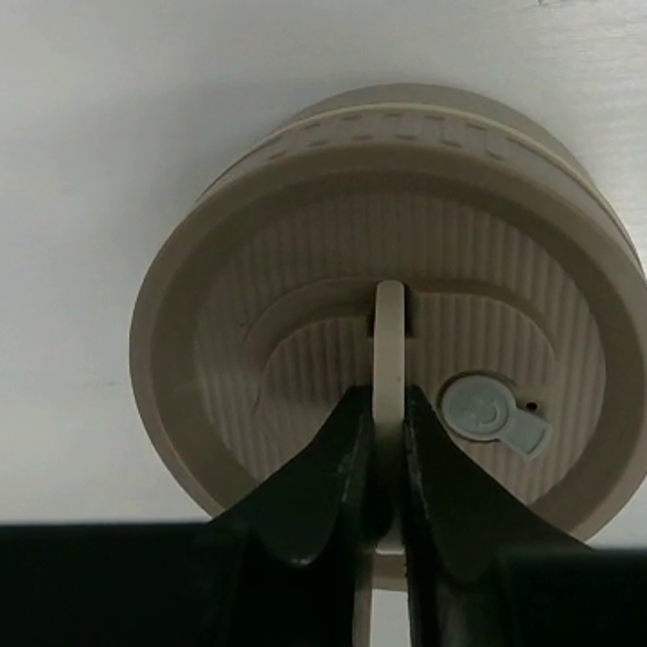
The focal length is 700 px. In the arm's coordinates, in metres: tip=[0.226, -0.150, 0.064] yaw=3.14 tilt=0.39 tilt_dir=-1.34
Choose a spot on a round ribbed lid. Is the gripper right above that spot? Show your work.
Round ribbed lid: at (572, 299)
Spot straight below the gripper: (387, 406)
Gap right in the picture: about 0.036 m
Gap up in the picture: about 0.026 m
Picture right, in the arm's axes = (cos(yaw), sin(yaw)) = (cos(3.14), sin(3.14)) = (-1.000, 0.002)
Picture up, in the arm's axes = (-sin(yaw), cos(yaw)) = (-0.002, -1.000)
Move = gap right * picture right + gap up * picture up = 0.036 * (-1.000, 0.002) + 0.026 * (-0.002, -1.000) = (-0.036, -0.026) m
Target = tip + move = (0.226, -0.150) + (-0.036, -0.026) = (0.190, -0.176) m
Length of the move = sqrt((-0.036)^2 + (-0.026)^2) = 0.044 m
Lined up (within 0.02 m)? 0.044 >= 0.02, so no
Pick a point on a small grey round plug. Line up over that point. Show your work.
Small grey round plug: at (477, 408)
Spot straight below the gripper: (387, 406)
Gap right in the picture: about 0.019 m
Gap up in the picture: about 0.002 m
Picture right, in the arm's axes = (cos(yaw), sin(yaw)) = (cos(3.14), sin(3.14)) = (-1.000, 0.002)
Picture up, in the arm's axes = (-sin(yaw), cos(yaw)) = (-0.002, -1.000)
Move = gap right * picture right + gap up * picture up = 0.019 * (-1.000, 0.002) + 0.002 * (-0.002, -1.000) = (-0.019, -0.002) m
Target = tip + move = (0.226, -0.150) + (-0.019, -0.002) = (0.207, -0.152) m
Length of the move = sqrt((-0.019)^2 + (-0.002)^2) = 0.019 m
Lined up before moving (within 0.02 m)? 0.019 < 0.02, so yes
